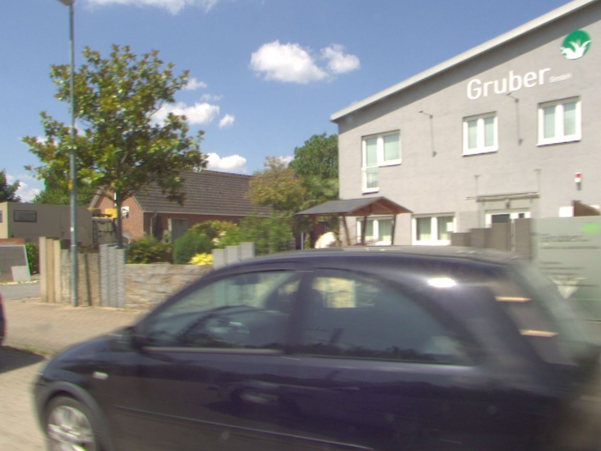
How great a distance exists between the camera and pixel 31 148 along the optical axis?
1252cm

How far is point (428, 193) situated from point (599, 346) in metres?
12.7

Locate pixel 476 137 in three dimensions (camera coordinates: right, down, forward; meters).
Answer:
(5.97, -2.85, 17.57)

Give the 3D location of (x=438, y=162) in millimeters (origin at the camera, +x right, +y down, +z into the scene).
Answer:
(4888, -2140, 18265)

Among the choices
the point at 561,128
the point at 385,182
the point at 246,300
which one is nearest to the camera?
the point at 246,300

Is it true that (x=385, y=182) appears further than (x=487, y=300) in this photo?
Yes

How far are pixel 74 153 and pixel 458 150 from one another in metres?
12.3

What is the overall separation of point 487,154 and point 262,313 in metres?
14.8

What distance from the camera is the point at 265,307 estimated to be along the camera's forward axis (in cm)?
414

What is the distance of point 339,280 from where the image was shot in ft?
7.95

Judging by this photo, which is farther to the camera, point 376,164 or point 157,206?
point 157,206

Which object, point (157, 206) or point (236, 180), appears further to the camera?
point (236, 180)

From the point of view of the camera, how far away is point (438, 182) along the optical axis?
59.9 ft

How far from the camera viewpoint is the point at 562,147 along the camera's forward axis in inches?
611

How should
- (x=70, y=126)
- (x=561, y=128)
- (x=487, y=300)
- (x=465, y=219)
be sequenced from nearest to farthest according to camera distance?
(x=487, y=300) → (x=70, y=126) → (x=561, y=128) → (x=465, y=219)

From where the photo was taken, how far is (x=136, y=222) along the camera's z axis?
31773 millimetres

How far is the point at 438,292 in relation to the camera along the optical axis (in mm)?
2138

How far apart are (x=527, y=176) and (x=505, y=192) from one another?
2.69 ft

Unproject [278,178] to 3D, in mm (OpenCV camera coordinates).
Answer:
(-735, -1444, 16825)

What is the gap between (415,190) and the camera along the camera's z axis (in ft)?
62.0

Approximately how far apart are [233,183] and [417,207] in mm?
23024

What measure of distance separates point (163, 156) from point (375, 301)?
1063 centimetres

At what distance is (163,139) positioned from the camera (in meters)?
12.4
